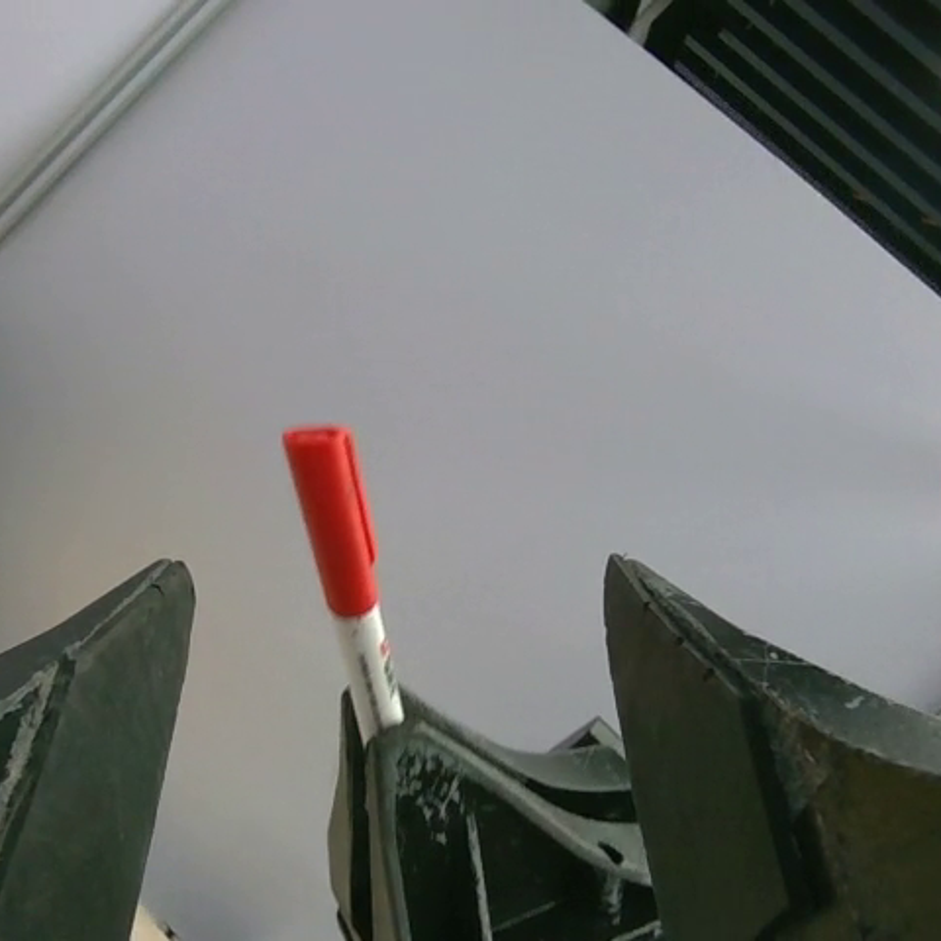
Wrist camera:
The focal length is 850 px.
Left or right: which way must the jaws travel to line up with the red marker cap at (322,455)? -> Left
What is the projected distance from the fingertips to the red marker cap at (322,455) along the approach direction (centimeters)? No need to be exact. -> 2 cm
